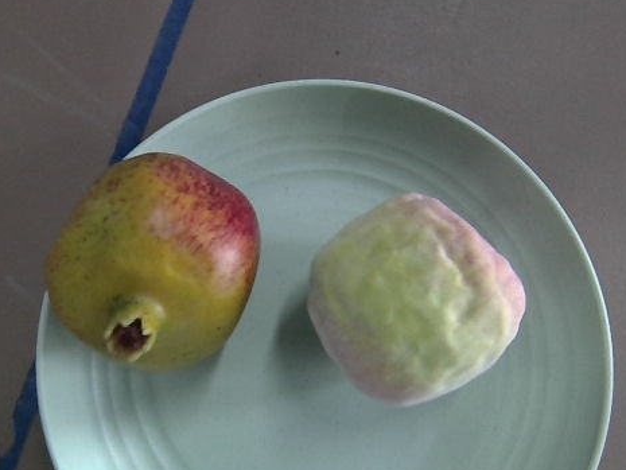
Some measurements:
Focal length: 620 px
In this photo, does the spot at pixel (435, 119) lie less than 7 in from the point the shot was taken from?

No

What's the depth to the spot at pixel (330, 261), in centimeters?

Close to 22 cm.

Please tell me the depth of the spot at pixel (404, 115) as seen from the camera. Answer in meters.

That's 0.27 m.

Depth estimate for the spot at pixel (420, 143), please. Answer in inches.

11 in from the camera.

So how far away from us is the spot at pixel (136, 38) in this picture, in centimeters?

The camera is 29 cm from the spot at pixel (136, 38).

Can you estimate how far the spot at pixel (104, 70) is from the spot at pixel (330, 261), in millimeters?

Estimated: 151 mm.

